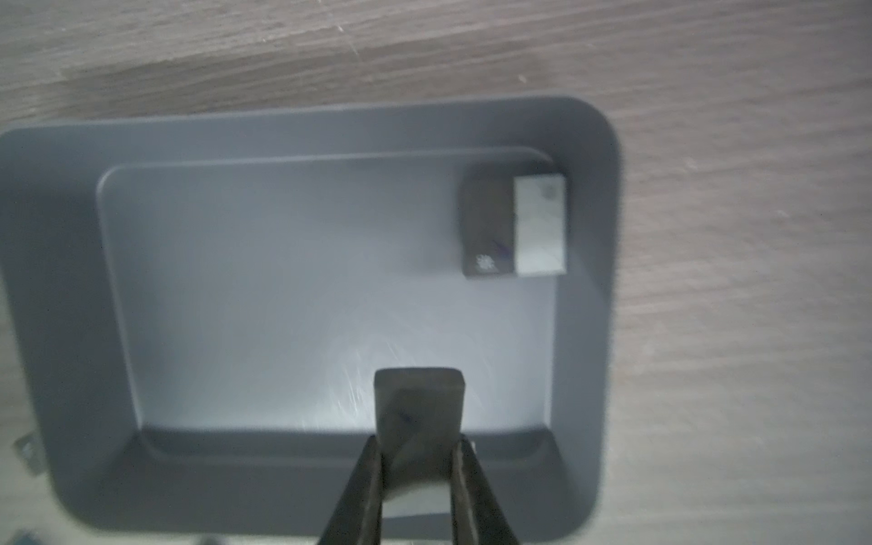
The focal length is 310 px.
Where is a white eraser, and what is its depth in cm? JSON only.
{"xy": [539, 224], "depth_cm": 15.0}
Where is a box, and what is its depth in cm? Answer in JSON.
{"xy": [70, 330], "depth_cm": 15.6}
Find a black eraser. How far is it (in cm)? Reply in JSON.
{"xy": [488, 222], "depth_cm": 15.1}
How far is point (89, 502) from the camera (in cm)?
16.0
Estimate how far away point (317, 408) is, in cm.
18.3
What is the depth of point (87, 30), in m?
0.160
